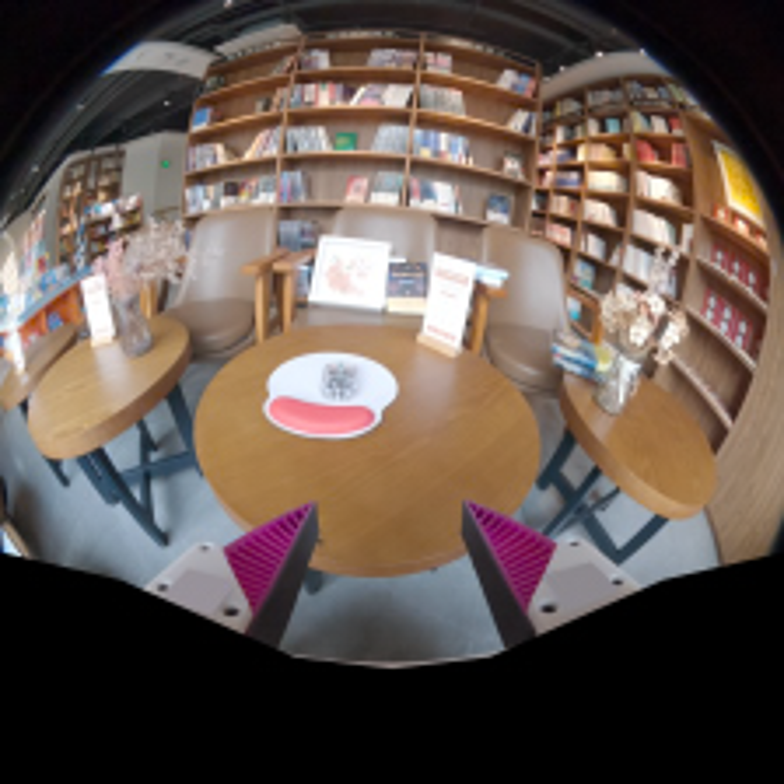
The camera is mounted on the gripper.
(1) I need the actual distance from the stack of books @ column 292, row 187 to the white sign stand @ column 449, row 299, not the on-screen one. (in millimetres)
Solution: ~1834 mm
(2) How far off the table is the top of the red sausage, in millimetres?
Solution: ~18 mm
